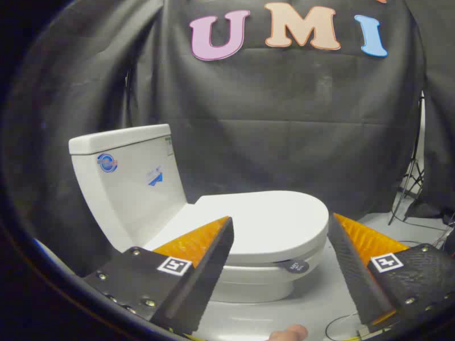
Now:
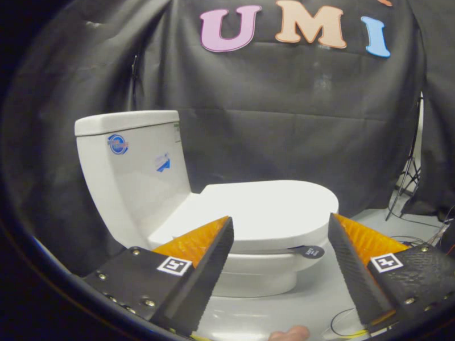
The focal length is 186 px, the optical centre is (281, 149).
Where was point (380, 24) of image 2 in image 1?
[375, 22]
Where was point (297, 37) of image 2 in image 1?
[288, 40]
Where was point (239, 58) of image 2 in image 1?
[230, 65]
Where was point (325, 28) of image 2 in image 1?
[317, 30]
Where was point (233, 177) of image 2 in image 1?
[230, 186]
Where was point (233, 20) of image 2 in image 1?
[222, 27]
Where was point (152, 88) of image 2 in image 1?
[146, 101]
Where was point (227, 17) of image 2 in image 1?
[216, 24]
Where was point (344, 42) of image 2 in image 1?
[338, 43]
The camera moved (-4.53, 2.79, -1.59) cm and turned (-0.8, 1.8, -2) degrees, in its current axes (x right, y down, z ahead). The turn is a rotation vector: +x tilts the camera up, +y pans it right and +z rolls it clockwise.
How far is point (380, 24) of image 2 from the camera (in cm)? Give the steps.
Match in image 1: (375, 22)
Lens distortion: too large to triangulate
Estimated depth ≈ 71.1 cm
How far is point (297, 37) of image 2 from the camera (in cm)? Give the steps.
Match in image 1: (288, 40)
Lens distortion: too large to triangulate
Estimated depth ≈ 71.4 cm
